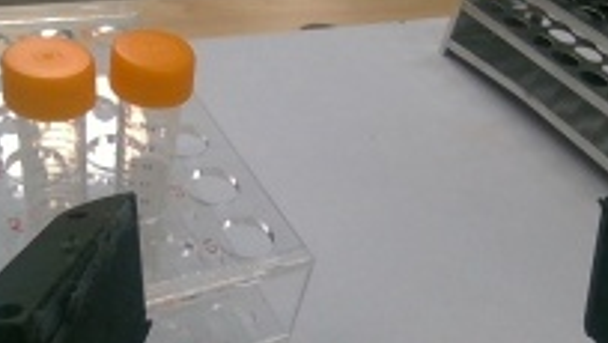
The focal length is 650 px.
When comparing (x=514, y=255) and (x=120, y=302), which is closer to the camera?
(x=120, y=302)

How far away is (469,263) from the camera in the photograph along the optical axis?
30.7cm

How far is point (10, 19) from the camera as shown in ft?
0.831

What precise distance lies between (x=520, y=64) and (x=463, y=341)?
235 mm

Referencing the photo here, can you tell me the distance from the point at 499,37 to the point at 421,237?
0.664 ft

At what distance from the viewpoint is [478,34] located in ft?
1.519

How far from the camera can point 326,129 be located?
0.370 meters

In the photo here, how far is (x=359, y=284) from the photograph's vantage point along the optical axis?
281 mm

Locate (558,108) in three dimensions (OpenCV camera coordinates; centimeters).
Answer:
(15.9, -3.8, 40.9)

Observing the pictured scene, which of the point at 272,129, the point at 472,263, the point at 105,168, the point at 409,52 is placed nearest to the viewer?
the point at 105,168

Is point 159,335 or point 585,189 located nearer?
point 159,335

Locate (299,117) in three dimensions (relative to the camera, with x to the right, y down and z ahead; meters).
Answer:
(-0.003, -0.030, 0.373)

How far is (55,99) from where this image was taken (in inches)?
5.78

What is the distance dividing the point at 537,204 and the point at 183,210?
0.234m

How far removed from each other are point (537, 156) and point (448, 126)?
0.057 metres

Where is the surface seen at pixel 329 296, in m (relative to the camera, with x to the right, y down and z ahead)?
(0.011, 0.053, 0.272)

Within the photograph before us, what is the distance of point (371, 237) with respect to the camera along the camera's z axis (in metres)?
0.307

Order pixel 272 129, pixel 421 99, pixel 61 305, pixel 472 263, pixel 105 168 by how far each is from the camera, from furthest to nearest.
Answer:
pixel 421 99, pixel 272 129, pixel 472 263, pixel 105 168, pixel 61 305

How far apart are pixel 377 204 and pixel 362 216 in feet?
0.048

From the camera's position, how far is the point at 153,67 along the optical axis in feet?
0.514

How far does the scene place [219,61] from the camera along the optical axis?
40.2 centimetres

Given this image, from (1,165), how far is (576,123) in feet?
1.084

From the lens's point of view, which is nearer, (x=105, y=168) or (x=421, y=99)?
(x=105, y=168)
